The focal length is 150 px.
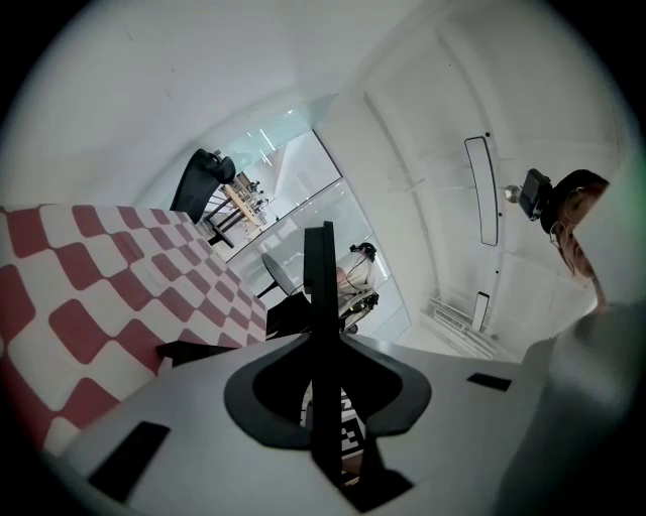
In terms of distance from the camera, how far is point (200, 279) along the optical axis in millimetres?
406

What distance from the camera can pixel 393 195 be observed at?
2540 millimetres

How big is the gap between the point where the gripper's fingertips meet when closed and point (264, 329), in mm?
563

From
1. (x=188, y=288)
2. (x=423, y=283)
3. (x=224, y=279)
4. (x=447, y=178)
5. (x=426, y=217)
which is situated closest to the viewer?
(x=188, y=288)

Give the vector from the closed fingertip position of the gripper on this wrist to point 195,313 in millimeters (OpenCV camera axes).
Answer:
(-321, 84, 192)

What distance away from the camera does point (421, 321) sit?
388.1cm

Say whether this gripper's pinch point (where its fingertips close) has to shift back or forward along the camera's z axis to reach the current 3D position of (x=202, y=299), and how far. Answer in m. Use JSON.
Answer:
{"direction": "forward", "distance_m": 0.250}

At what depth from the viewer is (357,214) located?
8.143 feet

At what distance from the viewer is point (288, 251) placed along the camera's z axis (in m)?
2.33

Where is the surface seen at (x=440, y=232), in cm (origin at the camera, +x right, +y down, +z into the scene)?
(233.8, -51.9, 256.0)

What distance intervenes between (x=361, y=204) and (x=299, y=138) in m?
1.50

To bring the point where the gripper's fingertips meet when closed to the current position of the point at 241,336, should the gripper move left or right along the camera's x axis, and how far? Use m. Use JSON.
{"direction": "left", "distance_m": 0.256}

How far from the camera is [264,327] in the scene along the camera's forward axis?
575 mm

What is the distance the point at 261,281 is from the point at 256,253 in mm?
466

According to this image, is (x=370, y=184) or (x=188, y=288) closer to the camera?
(x=188, y=288)

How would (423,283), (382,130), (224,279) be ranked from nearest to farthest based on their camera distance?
(224,279) < (382,130) < (423,283)

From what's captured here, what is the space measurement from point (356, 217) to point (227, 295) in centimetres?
235.9

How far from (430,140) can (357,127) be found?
1.14 m

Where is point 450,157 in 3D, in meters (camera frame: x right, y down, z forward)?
(1.774, -1.396, 1.507)

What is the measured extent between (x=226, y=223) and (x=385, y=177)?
124.69 inches

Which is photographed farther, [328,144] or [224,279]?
[328,144]

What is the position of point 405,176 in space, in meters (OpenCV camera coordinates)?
(1.549, -1.527, 2.450)

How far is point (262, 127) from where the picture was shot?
120.3 centimetres

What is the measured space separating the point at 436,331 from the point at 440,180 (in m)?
3.88

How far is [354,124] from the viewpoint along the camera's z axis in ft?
6.47

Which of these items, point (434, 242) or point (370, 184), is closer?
point (370, 184)

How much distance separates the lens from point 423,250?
3.12 m
